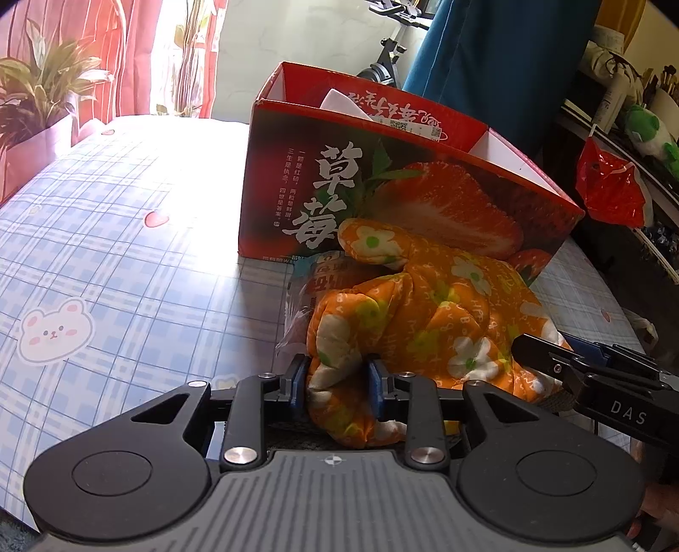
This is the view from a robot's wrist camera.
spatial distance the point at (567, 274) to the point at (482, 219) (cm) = 31
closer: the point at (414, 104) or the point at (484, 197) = point at (484, 197)
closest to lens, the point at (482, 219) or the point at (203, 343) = point at (203, 343)
